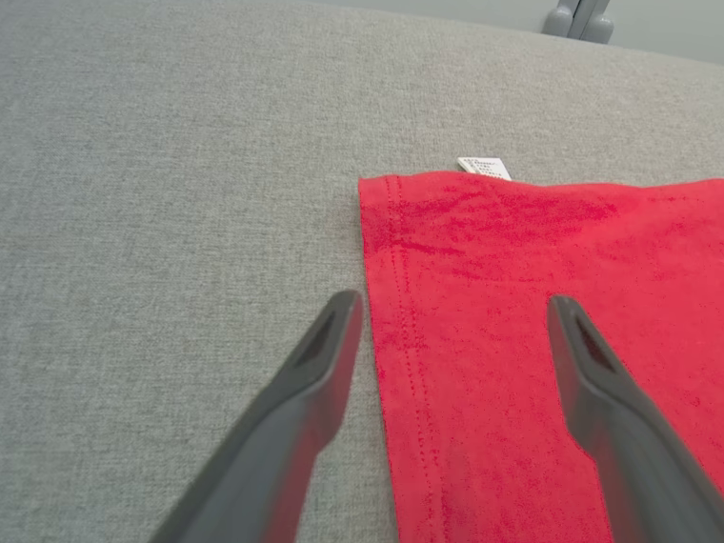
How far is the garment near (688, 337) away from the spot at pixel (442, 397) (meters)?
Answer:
distance from the garment near (688, 337) to the spot at pixel (442, 397) is roughly 0.117 m
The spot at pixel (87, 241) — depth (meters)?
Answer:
The spot at pixel (87, 241) has a depth from the camera of 0.204 m.
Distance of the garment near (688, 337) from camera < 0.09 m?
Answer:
no
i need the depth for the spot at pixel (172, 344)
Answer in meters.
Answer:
Judging by eye, the spot at pixel (172, 344) is 0.180 m from the camera.
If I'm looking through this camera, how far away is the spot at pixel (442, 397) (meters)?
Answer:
In this image, the depth of the spot at pixel (442, 397) is roughly 0.167 m.
